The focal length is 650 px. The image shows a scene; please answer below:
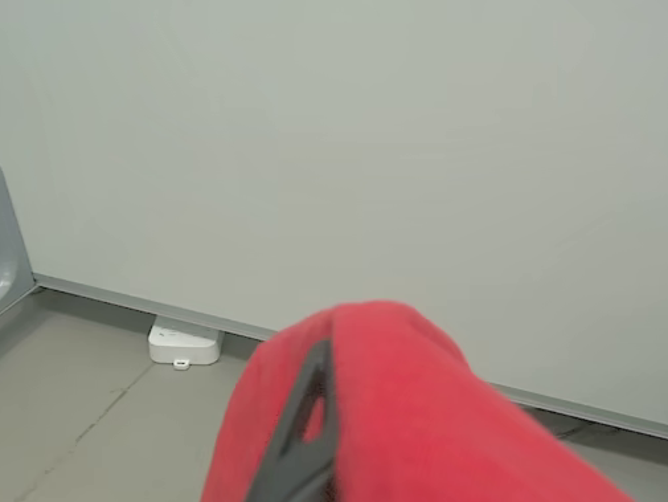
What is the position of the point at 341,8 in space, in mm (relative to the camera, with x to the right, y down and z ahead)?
(7, -208, 583)

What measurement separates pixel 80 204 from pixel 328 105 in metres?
0.356

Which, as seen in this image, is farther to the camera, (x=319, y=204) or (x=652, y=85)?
(x=319, y=204)

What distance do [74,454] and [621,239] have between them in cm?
62.4

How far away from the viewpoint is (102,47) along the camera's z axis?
0.682m

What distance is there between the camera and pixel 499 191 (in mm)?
614

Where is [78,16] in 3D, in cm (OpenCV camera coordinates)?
(-25.3, -23.1, 67.4)

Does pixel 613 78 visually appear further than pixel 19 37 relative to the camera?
No

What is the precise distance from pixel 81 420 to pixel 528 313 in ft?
1.749

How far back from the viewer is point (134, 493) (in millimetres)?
676

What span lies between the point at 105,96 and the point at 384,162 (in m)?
0.308

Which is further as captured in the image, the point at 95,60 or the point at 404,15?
the point at 95,60

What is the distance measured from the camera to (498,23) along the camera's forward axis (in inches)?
21.46

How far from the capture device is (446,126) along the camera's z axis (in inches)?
23.64

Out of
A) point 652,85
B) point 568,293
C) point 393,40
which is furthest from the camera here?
point 568,293

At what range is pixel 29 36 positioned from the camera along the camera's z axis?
704 mm

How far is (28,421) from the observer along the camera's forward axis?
761mm

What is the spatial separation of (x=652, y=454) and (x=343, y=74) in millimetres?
569

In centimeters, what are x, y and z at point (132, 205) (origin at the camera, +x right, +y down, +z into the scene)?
(-23.5, -5.1, 77.2)

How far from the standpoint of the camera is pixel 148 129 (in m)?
0.711

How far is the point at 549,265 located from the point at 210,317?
1.382 ft

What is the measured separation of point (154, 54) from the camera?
2.188ft

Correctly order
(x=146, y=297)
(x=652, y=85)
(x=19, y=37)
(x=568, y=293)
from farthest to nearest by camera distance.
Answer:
(x=146, y=297) > (x=19, y=37) > (x=568, y=293) > (x=652, y=85)
